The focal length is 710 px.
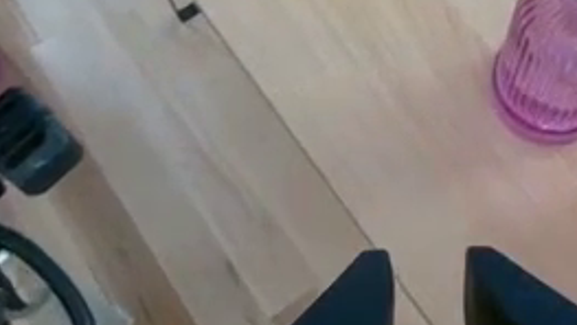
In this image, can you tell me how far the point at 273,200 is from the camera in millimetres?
533

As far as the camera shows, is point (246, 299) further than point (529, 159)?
Yes

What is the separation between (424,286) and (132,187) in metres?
0.273

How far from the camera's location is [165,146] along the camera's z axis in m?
0.559

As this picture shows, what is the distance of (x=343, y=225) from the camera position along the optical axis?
520mm

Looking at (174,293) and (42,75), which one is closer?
(174,293)

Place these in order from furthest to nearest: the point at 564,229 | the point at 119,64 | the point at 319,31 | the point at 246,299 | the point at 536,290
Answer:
the point at 119,64 → the point at 246,299 → the point at 319,31 → the point at 564,229 → the point at 536,290

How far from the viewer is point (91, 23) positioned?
60.4cm

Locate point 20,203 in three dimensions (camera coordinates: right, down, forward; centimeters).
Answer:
(-20.0, 3.1, 55.8)

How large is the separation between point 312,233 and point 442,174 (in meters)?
0.168

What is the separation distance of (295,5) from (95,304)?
10.32 inches

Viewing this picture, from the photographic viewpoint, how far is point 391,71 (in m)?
0.395

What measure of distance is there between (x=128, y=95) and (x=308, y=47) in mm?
219

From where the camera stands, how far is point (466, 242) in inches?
14.11

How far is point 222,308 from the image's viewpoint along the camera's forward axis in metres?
0.511

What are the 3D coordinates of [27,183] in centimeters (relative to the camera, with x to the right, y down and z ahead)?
(-11.7, 0.9, 33.3)

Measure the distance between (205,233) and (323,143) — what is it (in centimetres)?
17.7

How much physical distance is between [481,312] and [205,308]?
0.440 m

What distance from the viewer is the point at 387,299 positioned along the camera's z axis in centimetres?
8.6

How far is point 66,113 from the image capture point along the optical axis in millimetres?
578

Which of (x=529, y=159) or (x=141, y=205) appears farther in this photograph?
(x=141, y=205)

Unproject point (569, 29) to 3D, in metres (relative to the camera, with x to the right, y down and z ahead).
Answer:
(0.118, -0.056, 0.286)

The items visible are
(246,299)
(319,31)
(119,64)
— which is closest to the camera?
(319,31)
